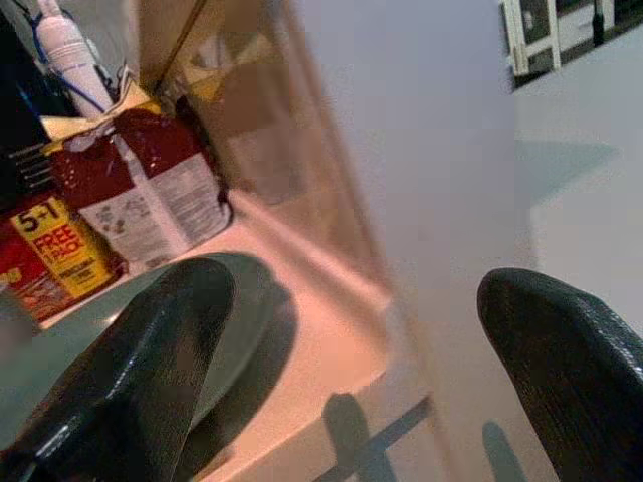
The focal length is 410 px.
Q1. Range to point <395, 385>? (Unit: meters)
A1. 0.210 meters.

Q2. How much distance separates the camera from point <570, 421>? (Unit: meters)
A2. 0.071 meters.

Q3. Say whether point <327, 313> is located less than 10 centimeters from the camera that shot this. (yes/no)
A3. No.

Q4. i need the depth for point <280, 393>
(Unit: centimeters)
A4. 22.1 centimeters.

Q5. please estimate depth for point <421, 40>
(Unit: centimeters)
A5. 15.0 centimeters.

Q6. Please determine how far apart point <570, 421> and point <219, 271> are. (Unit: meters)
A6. 0.075 meters.

